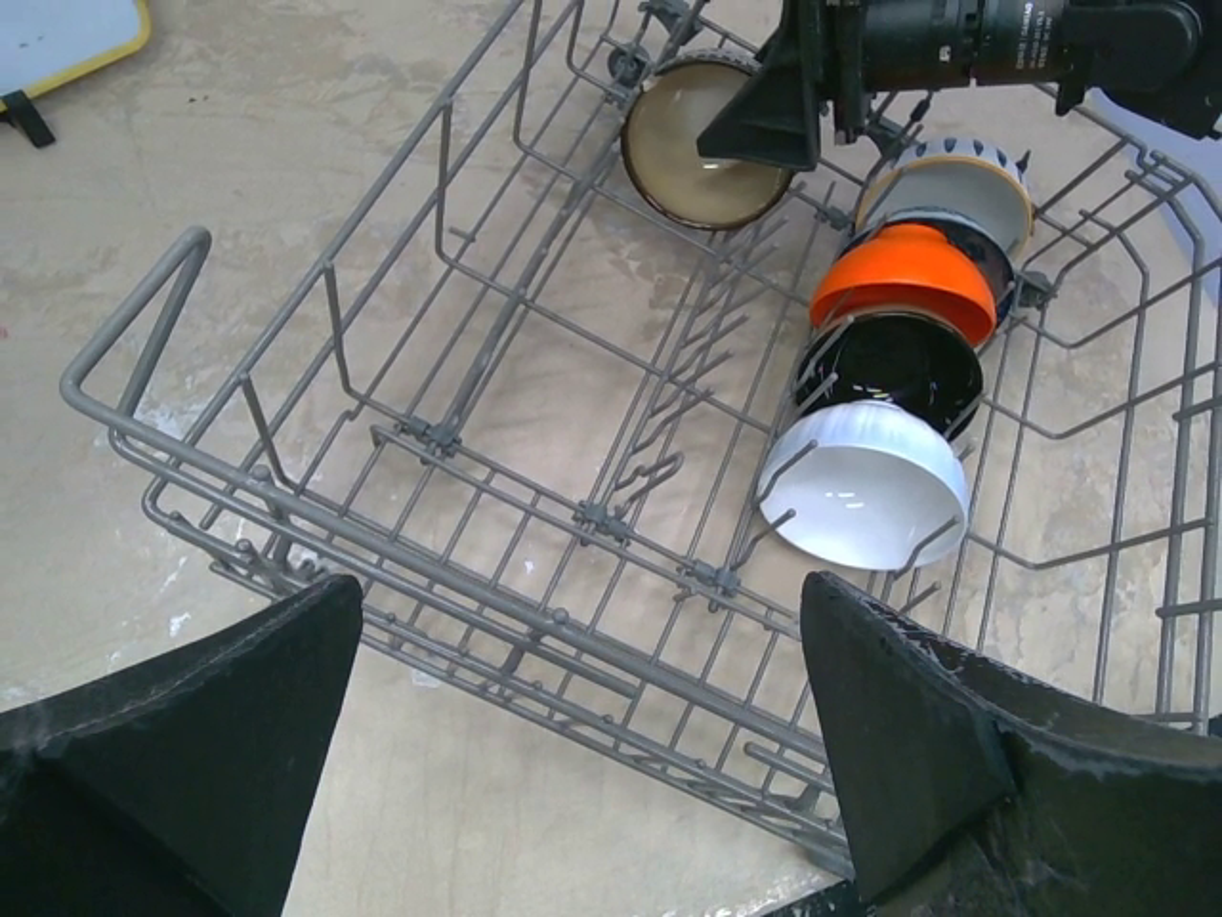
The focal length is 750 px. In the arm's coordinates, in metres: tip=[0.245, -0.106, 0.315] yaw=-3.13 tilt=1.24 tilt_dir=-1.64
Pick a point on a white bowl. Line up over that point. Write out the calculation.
White bowl: at (881, 482)
Where the gripper would land: (480, 713)
Offset right in the picture: about 0.212 m
Offset up in the picture: about 0.123 m
Picture right, in the arm's axes = (cos(yaw), sin(yaw)) = (cos(-3.13), sin(-3.13)) = (-1.000, -0.012)
Picture up, in the arm's axes = (-sin(yaw), cos(yaw)) = (0.012, -1.000)
Move = offset right * picture right + offset up * picture up = 0.212 * (-1.000, -0.012) + 0.123 * (0.012, -1.000) = (-0.211, -0.126) m
Target = tip + move = (0.245, -0.106) + (-0.211, -0.126) = (0.034, -0.232) m
Distance to move = sqrt((-0.211)^2 + (-0.126)^2) = 0.246 m
Already lined up (within 0.02 m)? 0.246 >= 0.02, so no
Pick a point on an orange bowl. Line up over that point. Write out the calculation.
Orange bowl: at (902, 272)
Where the gripper would land: (480, 713)
Offset right in the picture: about 0.217 m
Offset up in the picture: about 0.236 m
Picture right, in the arm's axes = (cos(yaw), sin(yaw)) = (cos(-3.13), sin(-3.13)) = (-1.000, -0.012)
Picture up, in the arm's axes = (-sin(yaw), cos(yaw)) = (0.012, -1.000)
Move = offset right * picture right + offset up * picture up = 0.217 * (-1.000, -0.012) + 0.236 * (0.012, -1.000) = (-0.214, -0.239) m
Target = tip + move = (0.245, -0.106) + (-0.214, -0.239) = (0.031, -0.345) m
Distance to move = sqrt((-0.214)^2 + (-0.239)^2) = 0.321 m
Already lined up (within 0.02 m)? 0.321 >= 0.02, so no
